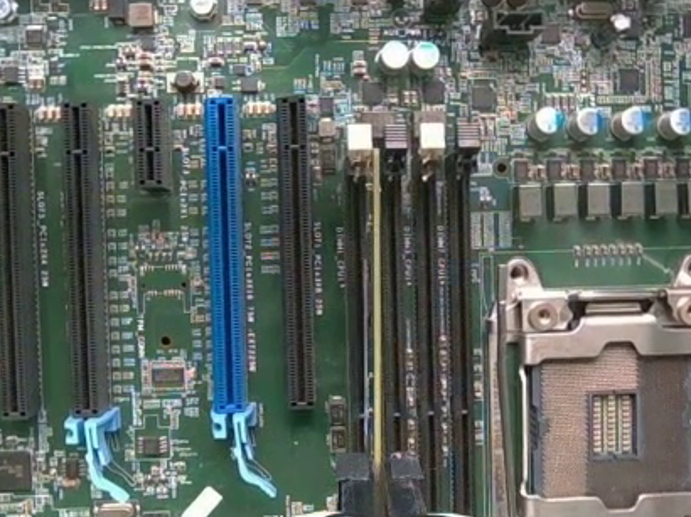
How far off is the motherboard at (179, 275) from whoever took this picture?
Options: 201 millimetres | 103 millimetres
201 millimetres
Find the distance between the empty processor socket at (609, 420) and the camera.
Options: 206 millimetres | 109 millimetres | 57 millimetres | 390 millimetres
206 millimetres
Estimate depth: pixel (189, 320).
Options: 201 millimetres | 337 millimetres
201 millimetres
